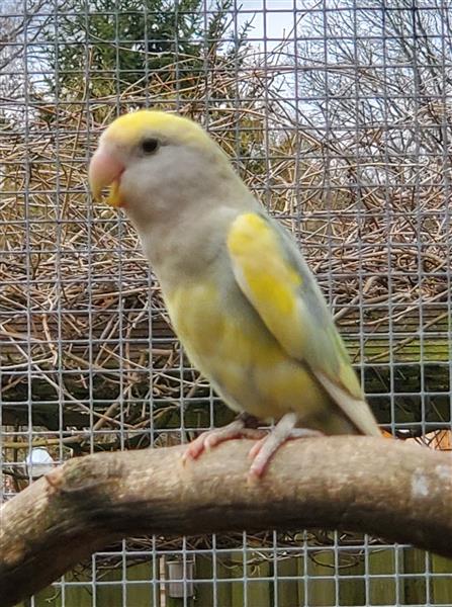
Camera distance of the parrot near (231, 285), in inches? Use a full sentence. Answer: The camera sees the parrot near (231, 285) at a depth of 18.6 in.
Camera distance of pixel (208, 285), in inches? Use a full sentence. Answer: The camera sees pixel (208, 285) at a depth of 18.6 in.
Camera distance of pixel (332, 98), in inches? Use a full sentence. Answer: The camera sees pixel (332, 98) at a depth of 25.1 in.
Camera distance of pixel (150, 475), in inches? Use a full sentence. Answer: The camera sees pixel (150, 475) at a depth of 17.8 in.
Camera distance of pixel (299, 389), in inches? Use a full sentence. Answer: The camera sees pixel (299, 389) at a depth of 18.9 in.
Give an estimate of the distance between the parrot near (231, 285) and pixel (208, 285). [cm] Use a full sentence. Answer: The Euclidean distance from the parrot near (231, 285) to pixel (208, 285) measures 0.7 cm.
